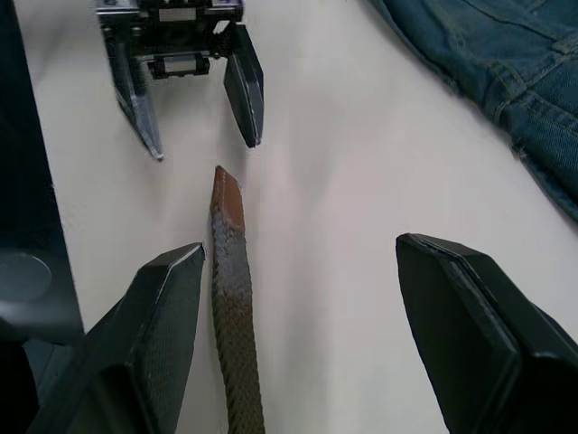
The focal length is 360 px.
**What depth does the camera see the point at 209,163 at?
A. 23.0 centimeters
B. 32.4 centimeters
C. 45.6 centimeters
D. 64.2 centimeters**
A

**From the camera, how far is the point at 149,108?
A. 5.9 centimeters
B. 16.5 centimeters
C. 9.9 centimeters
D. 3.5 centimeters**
B

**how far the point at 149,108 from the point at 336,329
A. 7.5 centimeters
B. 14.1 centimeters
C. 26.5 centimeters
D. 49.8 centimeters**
B

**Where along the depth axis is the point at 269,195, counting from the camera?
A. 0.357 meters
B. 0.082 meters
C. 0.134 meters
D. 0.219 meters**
D

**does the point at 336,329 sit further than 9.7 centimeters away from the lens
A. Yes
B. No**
A

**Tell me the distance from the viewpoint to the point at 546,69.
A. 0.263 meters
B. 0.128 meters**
A

